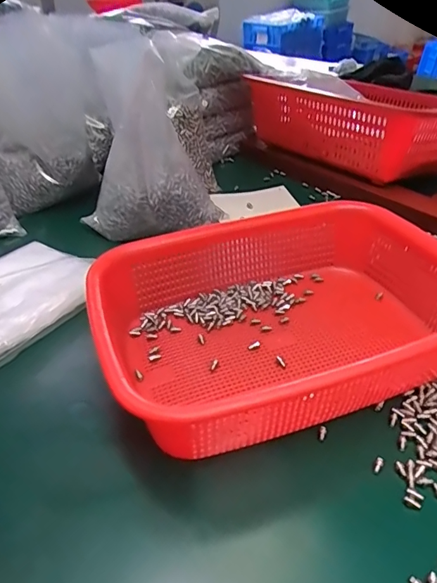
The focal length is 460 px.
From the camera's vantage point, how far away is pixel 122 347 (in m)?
0.388

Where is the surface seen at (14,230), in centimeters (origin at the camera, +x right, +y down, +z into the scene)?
(-25.9, -7.7, 58.0)

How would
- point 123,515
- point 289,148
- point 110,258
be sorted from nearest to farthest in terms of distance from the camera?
point 123,515, point 110,258, point 289,148

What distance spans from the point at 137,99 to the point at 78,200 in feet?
0.815

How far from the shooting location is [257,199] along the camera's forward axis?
0.607 metres

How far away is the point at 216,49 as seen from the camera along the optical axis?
64.7cm

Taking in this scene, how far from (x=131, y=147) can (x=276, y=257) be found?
0.184 meters

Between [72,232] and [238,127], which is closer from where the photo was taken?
[72,232]

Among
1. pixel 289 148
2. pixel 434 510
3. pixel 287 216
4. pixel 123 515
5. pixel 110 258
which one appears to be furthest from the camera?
pixel 289 148

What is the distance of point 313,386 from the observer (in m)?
0.265

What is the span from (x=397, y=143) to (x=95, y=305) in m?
0.401

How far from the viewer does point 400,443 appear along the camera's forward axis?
0.312 metres

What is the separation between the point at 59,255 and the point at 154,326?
0.525 feet

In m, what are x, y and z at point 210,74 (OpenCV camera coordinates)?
(-0.011, -0.299, 0.632)

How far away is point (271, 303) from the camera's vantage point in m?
0.429

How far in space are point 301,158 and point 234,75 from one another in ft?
0.516

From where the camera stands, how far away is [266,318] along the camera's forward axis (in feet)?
1.352

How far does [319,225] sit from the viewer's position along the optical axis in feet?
1.427

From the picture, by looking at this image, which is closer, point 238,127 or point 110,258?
point 110,258

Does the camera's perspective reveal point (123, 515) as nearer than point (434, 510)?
No

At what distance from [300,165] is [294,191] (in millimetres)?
49

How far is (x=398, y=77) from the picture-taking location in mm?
903

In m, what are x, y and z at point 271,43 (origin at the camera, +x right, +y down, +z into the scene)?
(0.246, -1.155, 2.135)
